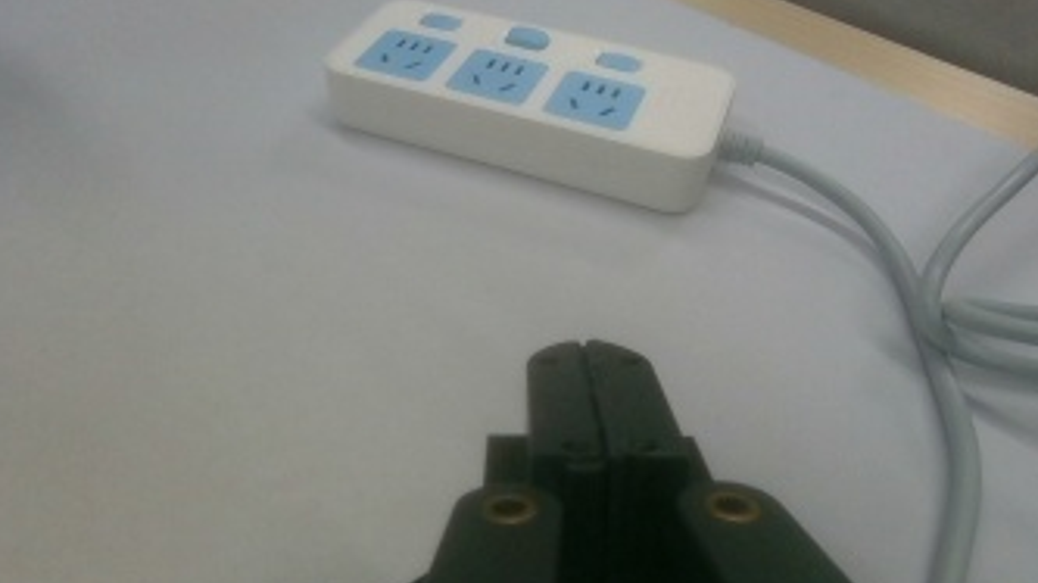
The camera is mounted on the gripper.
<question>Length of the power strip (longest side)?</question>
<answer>16.5cm</answer>
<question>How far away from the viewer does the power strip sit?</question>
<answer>26.7cm</answer>
